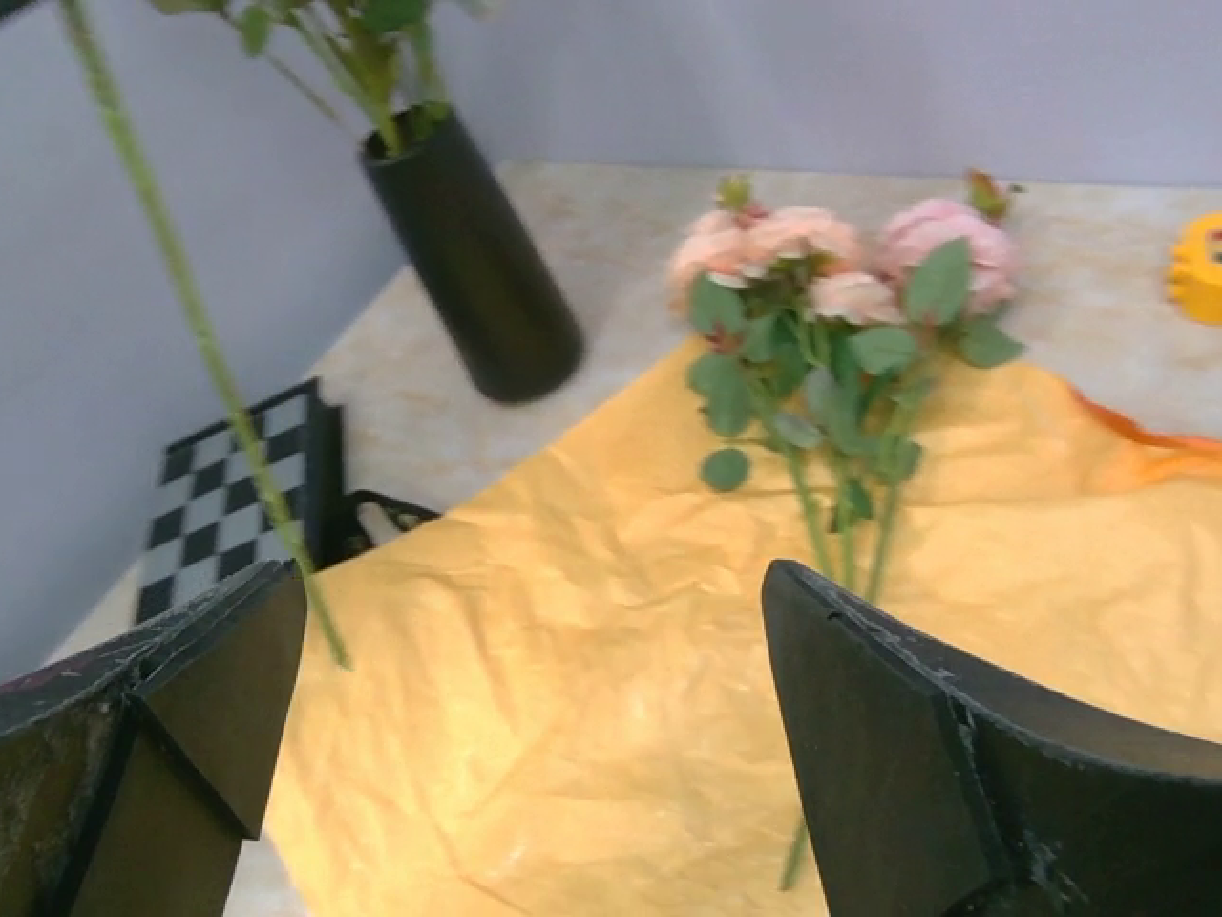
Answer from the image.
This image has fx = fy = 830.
* **the vase @ 455,220 span across:** 0.081 meters
* **the vase @ 455,220–the checkerboard @ 212,535 distance:** 0.299 meters
* **more remote of the checkerboard @ 212,535 and the vase @ 455,220:** the checkerboard
